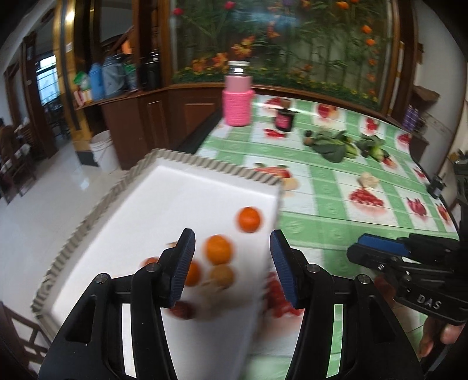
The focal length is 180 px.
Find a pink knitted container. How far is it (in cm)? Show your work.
Location: (236, 104)
Opposite edges: (222, 107), (251, 108)
Size in pixels = sqrt((251 - 222)**2 + (108 - 107)**2) = 29 px
Real size ~ 7.8 cm
Depth = focal length * real size / size in pixels = 180 * 7.8 / 29 = 48.4 cm
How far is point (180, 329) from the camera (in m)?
0.132
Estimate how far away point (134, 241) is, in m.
0.199
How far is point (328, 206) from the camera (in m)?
0.271
